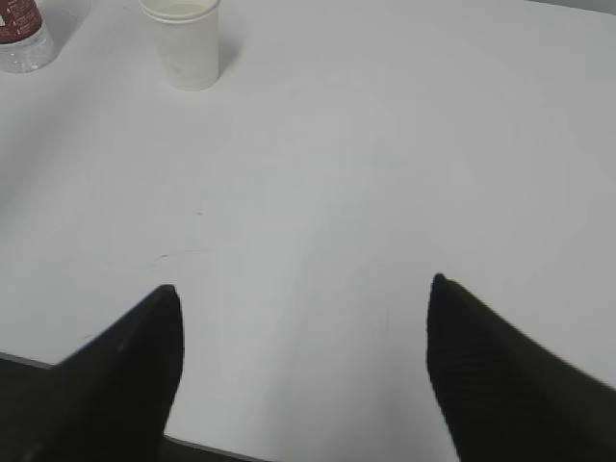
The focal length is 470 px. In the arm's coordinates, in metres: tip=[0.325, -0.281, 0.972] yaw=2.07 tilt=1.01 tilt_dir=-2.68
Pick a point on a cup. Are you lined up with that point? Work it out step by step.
Cup: pixel (185, 24)
Spot straight below the gripper: (284, 440)
Offset right in the picture ≈ -0.091 m
Offset up in the picture ≈ 0.328 m
Picture right, in the arm's axes = (cos(yaw), sin(yaw)) = (cos(2.07), sin(2.07)) = (-0.479, 0.878)
Picture up, in the arm's axes = (-sin(yaw), cos(yaw)) = (-0.878, -0.479)
Move = offset right × picture right + offset up × picture up = -0.091 × (-0.479, 0.878) + 0.328 × (-0.878, -0.479) = (-0.244, -0.237) m
Target = tip + move = (0.325, -0.281) + (-0.244, -0.237) = (0.081, -0.518) m
Distance to move = √((-0.244)² + (-0.237)²) = 0.340 m
Lined up (within 0.02 m)? 0.340 ≥ 0.02, so no
